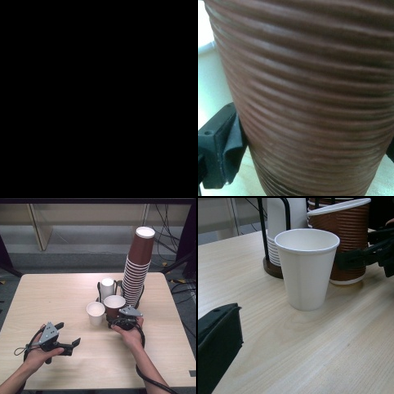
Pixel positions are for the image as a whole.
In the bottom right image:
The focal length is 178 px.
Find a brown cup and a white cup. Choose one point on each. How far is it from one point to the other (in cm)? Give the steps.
Brown cup: at (346, 243), depth ≈ 24.9 cm
White cup: at (307, 267), depth ≈ 20.4 cm
Difference across the image ≈ 6.7 cm
Depth difference = 24.9 - 20.4 = 4.5 cm
Distance = sqrt(difference across the image^2 + depth difference^2) = sqrt(6.7^2 + 4.5^2) = 8.1 cm
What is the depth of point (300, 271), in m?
0.21
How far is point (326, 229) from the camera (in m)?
0.25
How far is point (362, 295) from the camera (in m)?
0.27
